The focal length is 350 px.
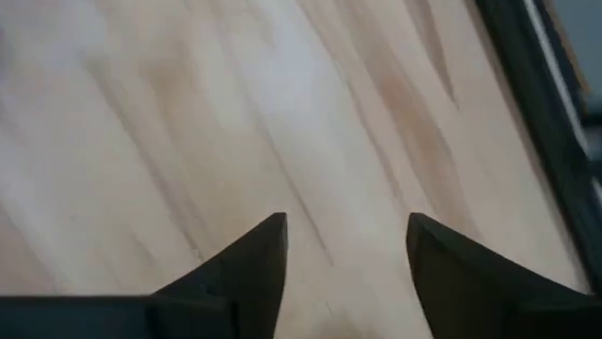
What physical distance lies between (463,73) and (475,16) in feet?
0.134

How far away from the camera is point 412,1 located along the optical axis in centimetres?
22.8

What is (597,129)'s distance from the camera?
238mm

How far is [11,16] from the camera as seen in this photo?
0.191 meters

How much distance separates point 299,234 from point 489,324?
0.166 metres

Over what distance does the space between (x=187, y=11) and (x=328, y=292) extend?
193 mm

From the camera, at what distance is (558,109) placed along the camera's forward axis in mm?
237

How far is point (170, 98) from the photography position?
8.14 inches

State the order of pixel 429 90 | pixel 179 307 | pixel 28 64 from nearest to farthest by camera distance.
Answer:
pixel 179 307, pixel 28 64, pixel 429 90

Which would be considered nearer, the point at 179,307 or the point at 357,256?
the point at 179,307

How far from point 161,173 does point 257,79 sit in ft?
0.261

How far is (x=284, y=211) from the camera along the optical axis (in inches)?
8.72

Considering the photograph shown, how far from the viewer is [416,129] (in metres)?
0.234

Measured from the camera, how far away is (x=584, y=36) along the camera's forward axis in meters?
0.255

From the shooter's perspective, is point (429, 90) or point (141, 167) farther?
point (429, 90)

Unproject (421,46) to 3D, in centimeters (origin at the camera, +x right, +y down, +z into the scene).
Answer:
(8.1, -8.2, 23.1)

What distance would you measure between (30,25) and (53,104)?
0.043m

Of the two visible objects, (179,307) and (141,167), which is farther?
(141,167)

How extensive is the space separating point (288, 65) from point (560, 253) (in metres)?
0.247

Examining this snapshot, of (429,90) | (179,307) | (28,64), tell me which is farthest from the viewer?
(429,90)

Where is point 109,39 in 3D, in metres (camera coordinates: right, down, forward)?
(-0.108, -0.073, 0.200)

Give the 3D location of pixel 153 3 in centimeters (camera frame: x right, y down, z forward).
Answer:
(-8.4, -9.5, 20.2)

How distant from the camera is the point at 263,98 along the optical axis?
0.216 m
